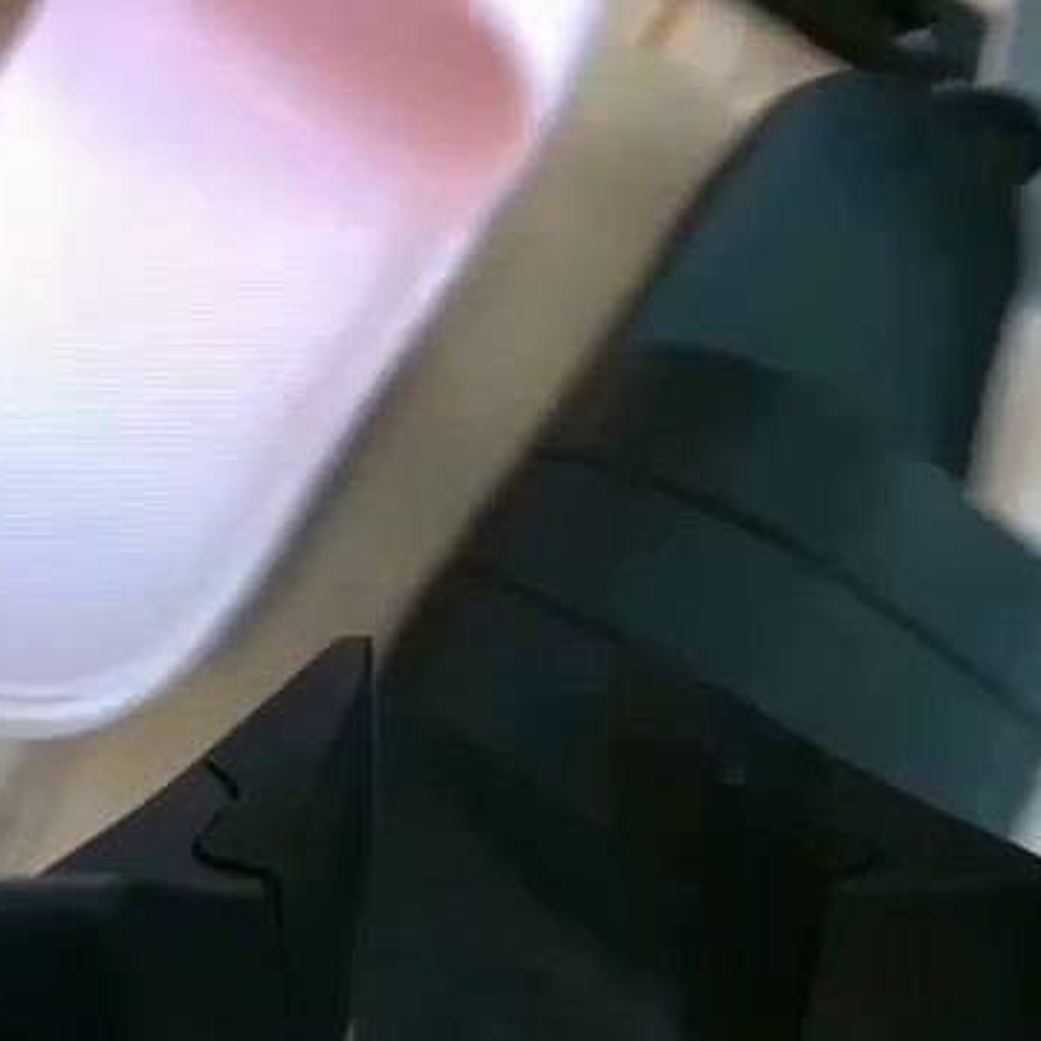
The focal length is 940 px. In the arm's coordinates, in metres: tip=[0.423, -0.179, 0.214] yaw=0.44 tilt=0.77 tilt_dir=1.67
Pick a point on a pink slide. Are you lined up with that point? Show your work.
Pink slide: pixel (59, 406)
Where the gripper would land if lowered straight down: (397, 726)
Offset right in the image ≈ -0.057 m
Offset up in the image ≈ 0.047 m
Image right, in the arm's axes = (cos(yaw), sin(yaw)) = (cos(0.44), sin(0.44)) = (0.905, 0.426)
Image up, in the arm's axes = (-sin(yaw), cos(yaw)) = (-0.426, 0.905)
Move = offset right · image right + offset up · image up = -0.057 · (0.905, 0.426) + 0.047 · (-0.426, 0.905) = (-0.072, 0.018) m
Target = tip + move = (0.423, -0.179) + (-0.072, 0.018) = (0.351, -0.161) m
Length of the move = √((-0.072)² + 0.018²) = 0.074 m
Lined up (within 0.02 m)? 0.074 ≥ 0.02, so no
